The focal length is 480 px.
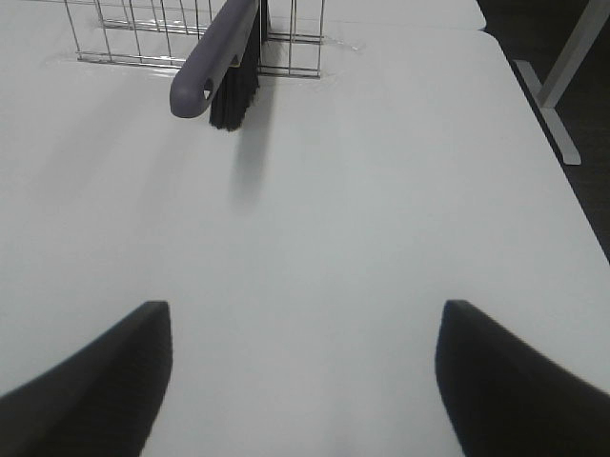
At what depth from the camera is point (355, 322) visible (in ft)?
1.262

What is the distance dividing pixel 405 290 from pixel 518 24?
88.24 inches

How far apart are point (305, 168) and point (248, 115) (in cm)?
10.3

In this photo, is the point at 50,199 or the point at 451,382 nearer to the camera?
the point at 451,382

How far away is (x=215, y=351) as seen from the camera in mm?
360

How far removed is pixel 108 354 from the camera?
8.8 cm

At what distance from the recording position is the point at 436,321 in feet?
1.281

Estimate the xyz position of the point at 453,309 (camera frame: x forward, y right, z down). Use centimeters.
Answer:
(11.2, 3.5, 2.3)

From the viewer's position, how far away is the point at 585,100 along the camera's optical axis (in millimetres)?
1890

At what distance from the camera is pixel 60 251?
0.407 meters

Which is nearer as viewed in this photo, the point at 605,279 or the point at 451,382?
the point at 451,382

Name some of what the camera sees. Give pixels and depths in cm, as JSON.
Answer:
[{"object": "pale table leg", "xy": [554, 93], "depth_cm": 172.0}]

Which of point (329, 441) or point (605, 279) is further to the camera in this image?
point (605, 279)

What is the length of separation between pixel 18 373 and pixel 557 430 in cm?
36.8

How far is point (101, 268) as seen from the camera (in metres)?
0.399

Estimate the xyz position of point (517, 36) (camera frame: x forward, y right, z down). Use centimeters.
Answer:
(215.8, 94.9, -78.8)

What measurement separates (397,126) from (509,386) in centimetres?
48.9

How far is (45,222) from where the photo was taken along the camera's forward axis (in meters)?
0.426
